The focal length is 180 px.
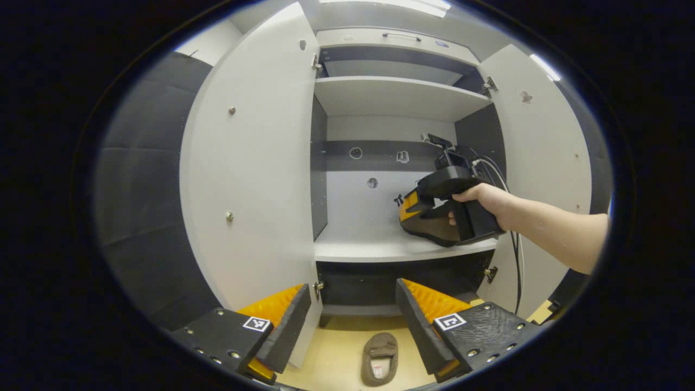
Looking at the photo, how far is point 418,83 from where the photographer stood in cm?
28.4

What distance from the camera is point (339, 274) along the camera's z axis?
0.526m

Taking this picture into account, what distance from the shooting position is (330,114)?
514 mm

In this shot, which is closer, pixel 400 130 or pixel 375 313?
pixel 375 313

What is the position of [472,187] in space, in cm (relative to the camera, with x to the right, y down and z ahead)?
(19.5, -1.8, 22.0)

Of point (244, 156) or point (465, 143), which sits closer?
point (244, 156)

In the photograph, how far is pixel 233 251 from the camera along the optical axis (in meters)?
0.116

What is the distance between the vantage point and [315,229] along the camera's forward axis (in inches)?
16.86

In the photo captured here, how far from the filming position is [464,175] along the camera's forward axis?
207 millimetres

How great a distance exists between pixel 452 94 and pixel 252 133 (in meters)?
0.443

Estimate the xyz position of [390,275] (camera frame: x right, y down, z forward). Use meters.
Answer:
(0.139, 0.289, 0.507)

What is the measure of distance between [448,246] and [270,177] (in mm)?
376

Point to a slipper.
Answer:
(379, 358)

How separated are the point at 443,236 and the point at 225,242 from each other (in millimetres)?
379

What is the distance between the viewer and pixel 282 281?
19.4 cm

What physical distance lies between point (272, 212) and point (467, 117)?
606mm

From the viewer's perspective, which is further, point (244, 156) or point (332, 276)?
point (332, 276)

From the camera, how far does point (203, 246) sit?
0.084m
